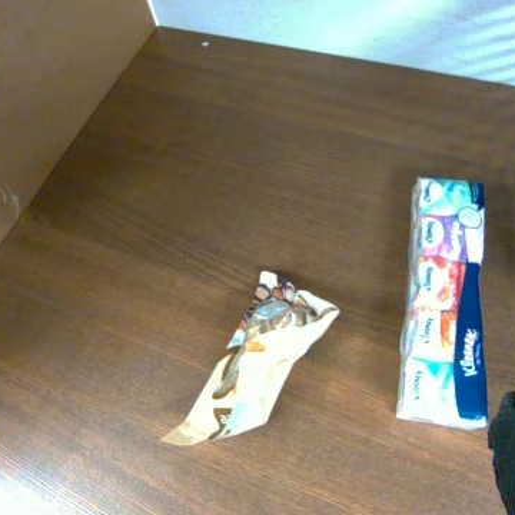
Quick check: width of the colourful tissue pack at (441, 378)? 6.8 centimetres
